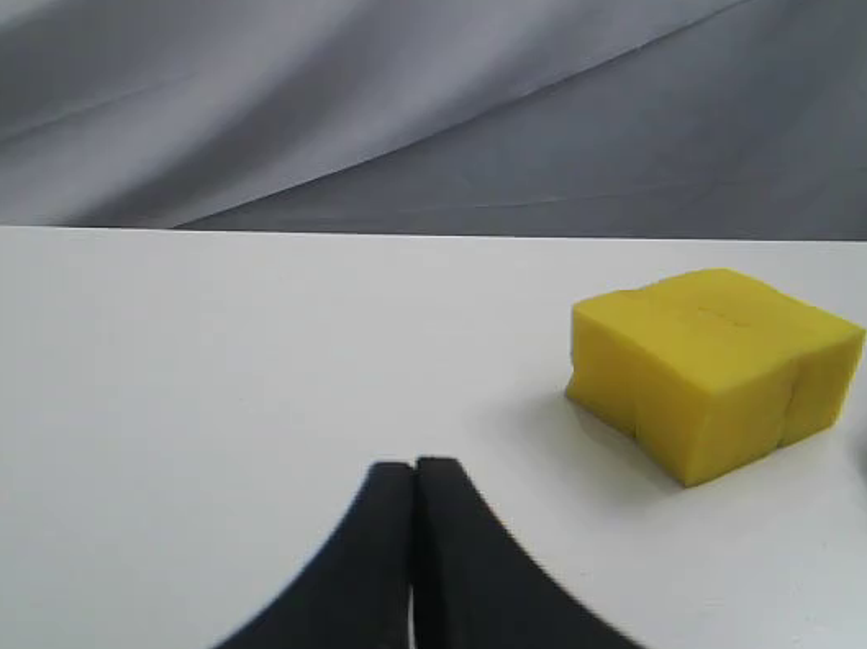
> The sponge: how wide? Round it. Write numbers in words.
Fifteen centimetres
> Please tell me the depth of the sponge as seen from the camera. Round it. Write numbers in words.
Thirty-nine centimetres
